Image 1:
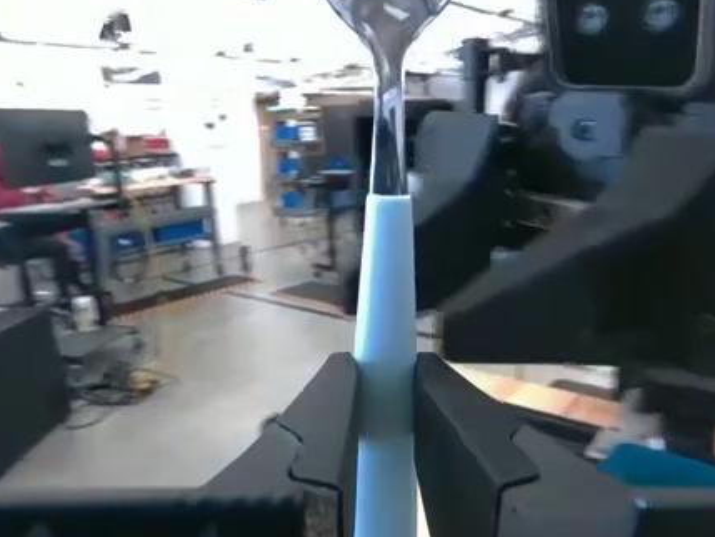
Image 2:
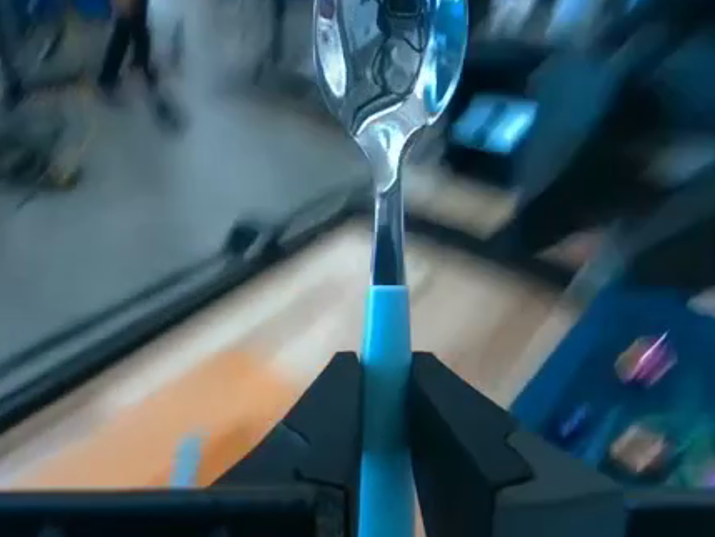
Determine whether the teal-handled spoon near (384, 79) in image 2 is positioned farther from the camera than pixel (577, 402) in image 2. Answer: No
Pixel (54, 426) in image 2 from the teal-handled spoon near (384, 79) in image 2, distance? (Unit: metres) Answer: 0.37
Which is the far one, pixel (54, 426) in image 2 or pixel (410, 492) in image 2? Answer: pixel (54, 426) in image 2
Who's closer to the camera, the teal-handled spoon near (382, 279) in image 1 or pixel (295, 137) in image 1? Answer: teal-handled spoon near (382, 279) in image 1
